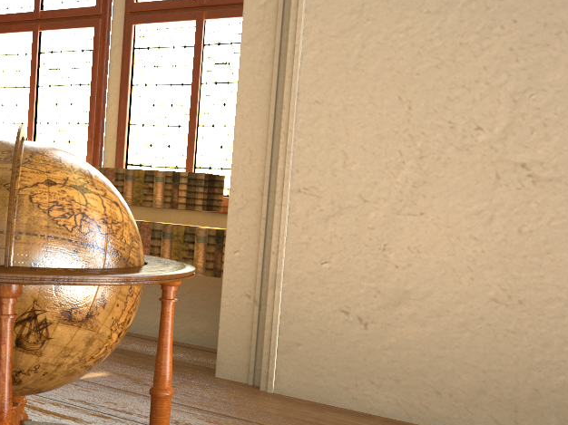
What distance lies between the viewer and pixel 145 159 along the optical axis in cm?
709

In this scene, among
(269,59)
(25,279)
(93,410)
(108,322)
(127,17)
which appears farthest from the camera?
(127,17)

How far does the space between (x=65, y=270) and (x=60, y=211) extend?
0.22 metres

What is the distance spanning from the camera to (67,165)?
268cm

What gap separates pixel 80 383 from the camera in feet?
16.5

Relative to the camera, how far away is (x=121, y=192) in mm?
6406

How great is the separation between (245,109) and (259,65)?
302mm

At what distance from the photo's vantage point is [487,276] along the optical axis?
4606mm

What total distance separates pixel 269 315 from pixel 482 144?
5.69 ft

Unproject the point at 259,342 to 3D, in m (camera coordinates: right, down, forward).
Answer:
(-0.17, 0.89, 5.43)

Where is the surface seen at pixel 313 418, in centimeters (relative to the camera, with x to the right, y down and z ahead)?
(17, 122, 469)

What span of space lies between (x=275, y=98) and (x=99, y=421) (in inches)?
95.2

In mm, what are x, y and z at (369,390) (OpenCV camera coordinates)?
(529, 1096, 4926)

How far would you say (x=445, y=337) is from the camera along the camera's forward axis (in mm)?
4711

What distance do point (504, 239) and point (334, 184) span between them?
111 cm

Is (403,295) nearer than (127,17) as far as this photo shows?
Yes

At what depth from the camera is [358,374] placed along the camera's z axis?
16.3ft

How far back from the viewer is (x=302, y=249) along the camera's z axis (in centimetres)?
519

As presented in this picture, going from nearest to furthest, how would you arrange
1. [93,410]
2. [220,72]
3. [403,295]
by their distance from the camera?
[93,410]
[403,295]
[220,72]

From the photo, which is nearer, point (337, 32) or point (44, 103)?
point (337, 32)

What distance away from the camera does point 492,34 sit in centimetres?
465

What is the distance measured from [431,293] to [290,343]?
101cm

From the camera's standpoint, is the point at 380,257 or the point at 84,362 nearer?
the point at 84,362
